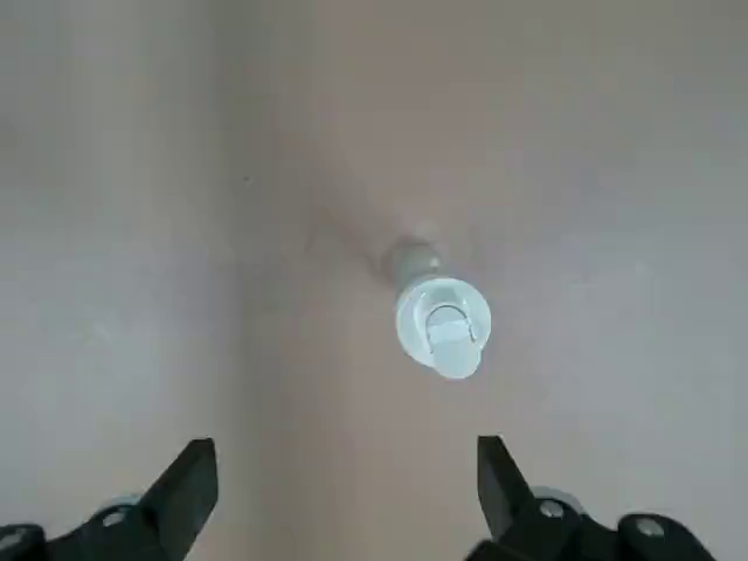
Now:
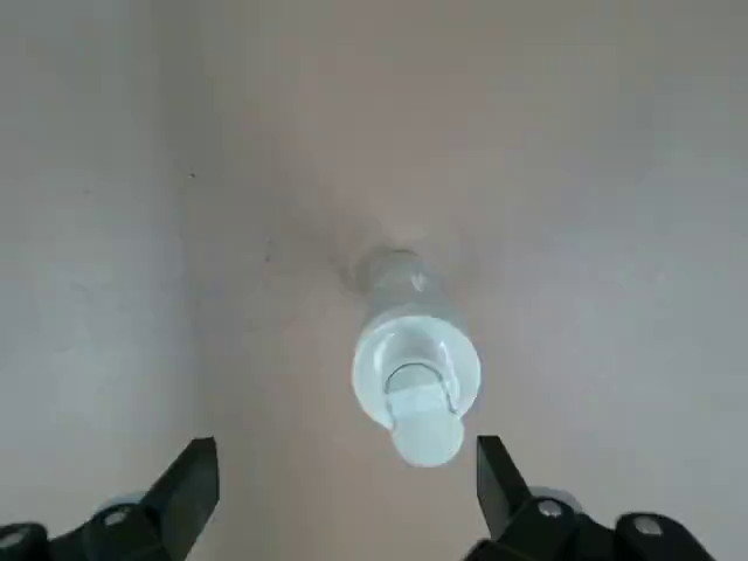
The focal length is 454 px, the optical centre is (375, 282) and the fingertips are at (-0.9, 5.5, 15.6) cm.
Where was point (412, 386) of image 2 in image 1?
[444, 322]
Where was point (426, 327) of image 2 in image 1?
[450, 286]
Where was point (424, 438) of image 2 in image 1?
[454, 359]
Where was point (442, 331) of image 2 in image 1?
[463, 288]
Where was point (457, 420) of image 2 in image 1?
[476, 348]
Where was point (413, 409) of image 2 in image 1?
[445, 338]
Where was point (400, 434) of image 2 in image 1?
[436, 355]
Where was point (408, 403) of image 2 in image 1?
[442, 334]
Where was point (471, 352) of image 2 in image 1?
[485, 307]
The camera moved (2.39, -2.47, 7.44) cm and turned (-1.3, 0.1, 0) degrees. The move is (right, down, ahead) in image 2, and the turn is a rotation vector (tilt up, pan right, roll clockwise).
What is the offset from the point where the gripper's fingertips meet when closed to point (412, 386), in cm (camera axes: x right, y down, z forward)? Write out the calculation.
Same point in image 1: (444, 322)
Lens distortion: small
Without the rotation = (444, 322) rotated by (1.3, -0.1, 0) degrees = (443, 312)
Parallax in y = 312 − 386 = -74 px
Pixels from centre = 312 − 282 = 30 px
Depth = (focal length × move down − pixels from centre × move ahead) / parallax = (454 × (-2.47) − 30 × 7.44) / (-74) = (-1121.38 − 223.2) / (-74) = -1344.58 / (-74) = 18.2 cm
Right of the camera = (x − centre x) × depth / focal length = (412 − 375) × 18.2 / 454 = 1.5 cm
Down from the camera = (y − centre y) × depth / focal length = (386 − 282) × 18.2 / 454 = 4.2 cm
Offset = (right, down, depth) − fingertips = (1.5, 4.2, 18.2) − (-0.9, 5.5, 15.6) = (2.4, -1.3, 2.6) cm
Between the fingers? no
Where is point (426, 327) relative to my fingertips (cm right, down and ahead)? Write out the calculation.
Same point in image 1: (450, 286)
Lens distortion: small
Without the rotation = (450, 286) rotated by (1.3, -0.1, 0) degrees = (449, 276)
Parallax in y = 276 − 327 = -51 px
Pixels from centre = 276 − 282 = -6 px
Depth = (focal length × move down − pixels from centre × move ahead) / parallax = (454 × (-2.47) − (-6) × 7.44) / (-51) = (-1121.38 − (-44.64)) / (-51) = -1076.74 / (-51) = 21.1 cm
Right of the camera = (x − centre x) × depth / focal length = (426 − 375) × 21.1 / 454 = 2.4 cm
Down from the camera = (y − centre y) × depth / focal length = (327 − 282) × 21.1 / 454 = 2.1 cm
Offset = (right, down, depth) − fingertips = (2.4, 2.1, 21.1) − (-0.9, 5.5, 15.6) = (3.3, -3.4, 5.5) cm
Between the fingers? no
